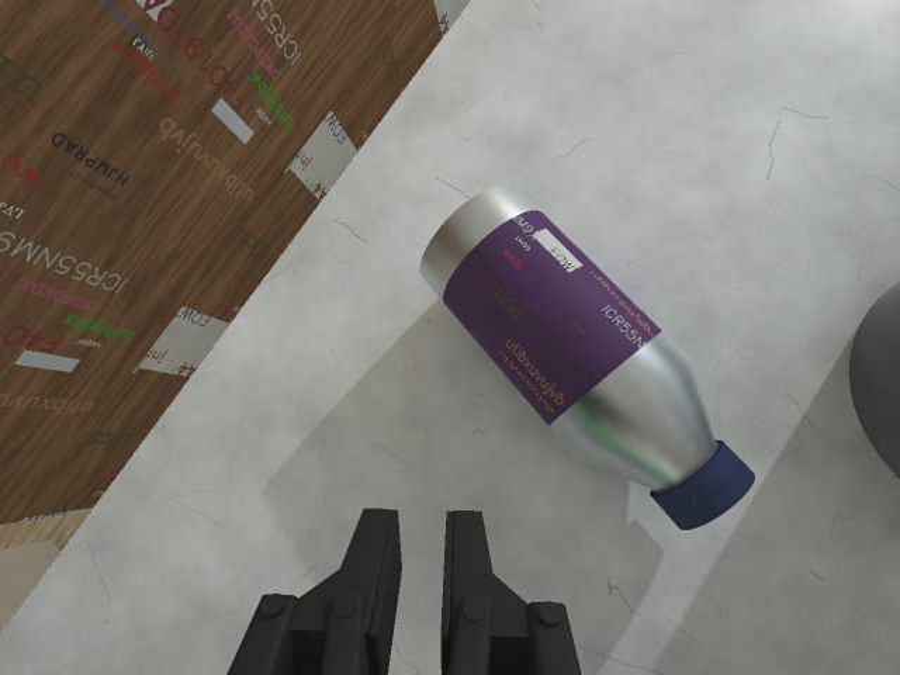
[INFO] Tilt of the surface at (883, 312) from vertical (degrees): 7
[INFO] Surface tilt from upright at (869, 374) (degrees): 6
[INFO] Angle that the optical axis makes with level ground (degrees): 74
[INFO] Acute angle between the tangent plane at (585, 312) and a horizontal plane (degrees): 13
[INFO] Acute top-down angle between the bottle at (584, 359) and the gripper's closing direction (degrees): 50
